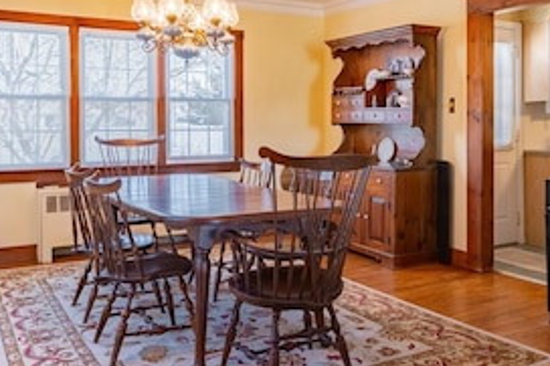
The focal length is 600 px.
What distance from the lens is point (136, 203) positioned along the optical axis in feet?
10.7

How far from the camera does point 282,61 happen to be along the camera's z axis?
6.25 metres

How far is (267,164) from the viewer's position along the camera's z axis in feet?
14.0

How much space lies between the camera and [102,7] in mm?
5402

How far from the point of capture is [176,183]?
4240 millimetres

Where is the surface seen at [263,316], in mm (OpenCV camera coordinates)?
(-61, 798, 3749)

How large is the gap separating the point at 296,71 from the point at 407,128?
155 centimetres

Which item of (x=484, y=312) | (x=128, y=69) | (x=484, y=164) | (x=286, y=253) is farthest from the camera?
(x=128, y=69)

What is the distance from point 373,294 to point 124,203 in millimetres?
1866

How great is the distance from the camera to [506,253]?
5.44 meters

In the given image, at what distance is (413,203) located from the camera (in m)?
5.02

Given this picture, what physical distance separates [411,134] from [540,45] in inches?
61.0

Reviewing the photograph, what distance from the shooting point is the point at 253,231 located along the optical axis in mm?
3005

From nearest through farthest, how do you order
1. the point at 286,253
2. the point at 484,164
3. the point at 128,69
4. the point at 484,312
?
the point at 286,253
the point at 484,312
the point at 484,164
the point at 128,69

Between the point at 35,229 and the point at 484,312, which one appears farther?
the point at 35,229

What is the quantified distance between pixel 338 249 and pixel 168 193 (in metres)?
1.30

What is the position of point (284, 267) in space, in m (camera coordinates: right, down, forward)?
(0.05, 0.42, 3.08)

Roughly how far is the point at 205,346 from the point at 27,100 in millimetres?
3241

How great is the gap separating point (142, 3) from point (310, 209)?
6.23 ft

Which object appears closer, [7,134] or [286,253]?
[286,253]

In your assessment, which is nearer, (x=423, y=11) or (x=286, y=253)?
(x=286, y=253)

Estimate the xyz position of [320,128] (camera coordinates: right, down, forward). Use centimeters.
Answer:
(51, -61, 655)

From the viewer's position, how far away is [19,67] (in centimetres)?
519
